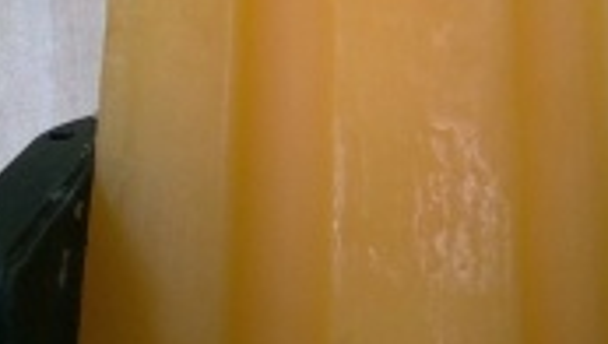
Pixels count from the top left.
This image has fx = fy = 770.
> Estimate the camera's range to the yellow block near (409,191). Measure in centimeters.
about 7.6 cm
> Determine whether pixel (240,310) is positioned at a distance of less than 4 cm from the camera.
no
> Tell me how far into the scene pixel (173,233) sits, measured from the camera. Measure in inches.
about 3.1 in
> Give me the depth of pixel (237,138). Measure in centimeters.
about 7.9 cm
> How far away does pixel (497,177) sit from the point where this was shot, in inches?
about 3.0 in
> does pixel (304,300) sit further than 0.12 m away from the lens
no
